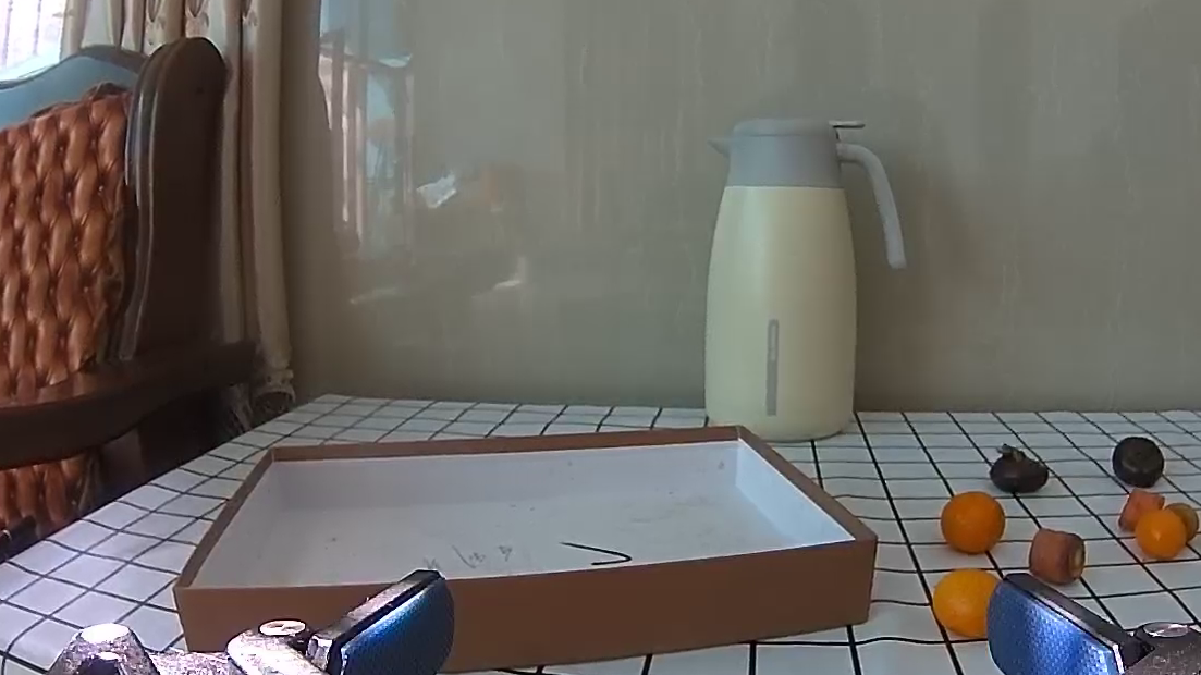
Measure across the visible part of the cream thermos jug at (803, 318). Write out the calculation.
Physical size ≈ 27.1 cm
Edge pixels: (799, 439), (812, 121)
Size in pixels = √((812 - 799)² + (439 - 121)²) = 318 px
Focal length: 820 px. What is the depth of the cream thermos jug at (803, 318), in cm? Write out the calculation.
Distance from the camera = focal length × physical size / size in pixels = 820 × 27.1 / 318 = 69.9 cm
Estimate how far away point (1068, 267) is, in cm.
79.5
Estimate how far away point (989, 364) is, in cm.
81.9
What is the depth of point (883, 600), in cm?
41.7
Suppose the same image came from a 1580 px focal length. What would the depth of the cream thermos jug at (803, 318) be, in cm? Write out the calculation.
Distance from the camera = focal length × physical size / size in pixels = 1580 × 27.1 / 318 = 134.6 cm
